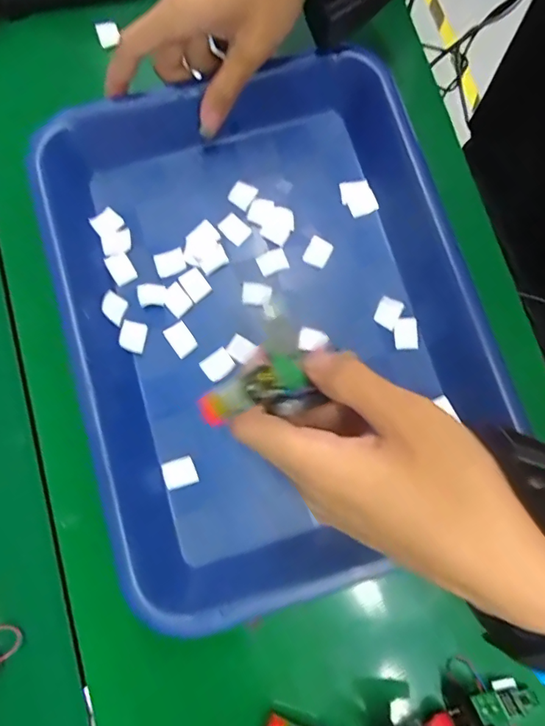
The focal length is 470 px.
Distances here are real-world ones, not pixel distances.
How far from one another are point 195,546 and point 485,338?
22.2 cm

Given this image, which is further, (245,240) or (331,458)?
(245,240)

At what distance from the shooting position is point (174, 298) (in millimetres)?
323

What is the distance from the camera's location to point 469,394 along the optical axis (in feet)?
1.041

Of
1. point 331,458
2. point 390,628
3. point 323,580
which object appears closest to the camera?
point 331,458

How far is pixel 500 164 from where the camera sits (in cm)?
41.1

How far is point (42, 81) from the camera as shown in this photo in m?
0.381

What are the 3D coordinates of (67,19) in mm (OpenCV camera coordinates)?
(-160, -269, 368)

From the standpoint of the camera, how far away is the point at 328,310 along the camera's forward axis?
12.84 inches

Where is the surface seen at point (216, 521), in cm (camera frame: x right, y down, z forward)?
(-3.5, 10.0, 29.8)

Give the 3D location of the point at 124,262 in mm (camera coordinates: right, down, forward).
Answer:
(-103, -70, 328)

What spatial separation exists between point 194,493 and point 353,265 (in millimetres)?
186

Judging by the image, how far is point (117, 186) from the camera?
1.120 ft

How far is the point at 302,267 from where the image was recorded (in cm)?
32.8

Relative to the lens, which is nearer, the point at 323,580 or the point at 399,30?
the point at 323,580

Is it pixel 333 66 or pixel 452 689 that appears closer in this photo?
pixel 452 689

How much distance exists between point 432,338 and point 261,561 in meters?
0.191

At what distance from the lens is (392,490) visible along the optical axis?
18.2cm

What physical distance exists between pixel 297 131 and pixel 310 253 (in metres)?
0.095

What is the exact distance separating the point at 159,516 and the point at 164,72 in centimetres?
29.7

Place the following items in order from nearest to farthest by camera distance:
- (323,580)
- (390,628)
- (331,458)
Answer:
(331,458)
(323,580)
(390,628)

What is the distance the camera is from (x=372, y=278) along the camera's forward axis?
1.069 ft

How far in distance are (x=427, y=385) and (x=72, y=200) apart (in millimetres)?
281
